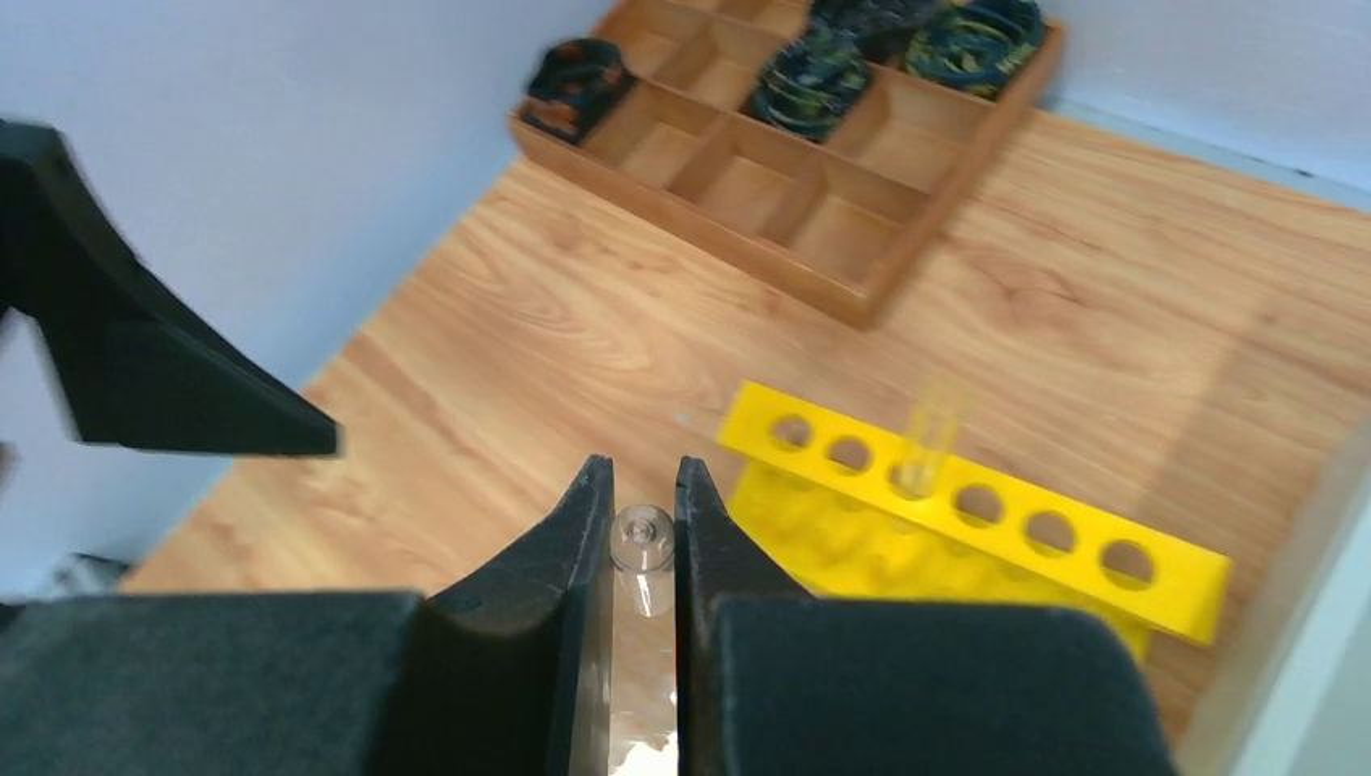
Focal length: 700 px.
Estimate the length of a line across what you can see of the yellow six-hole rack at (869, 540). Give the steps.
Physical size ≈ 23.9 cm
Edges: (744, 473), (1211, 640)
Size in the image = √((1211 - 744)² + (640 - 473)²) = 496 px
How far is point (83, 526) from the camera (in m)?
0.544
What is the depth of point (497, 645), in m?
0.046
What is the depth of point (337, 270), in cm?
59.8
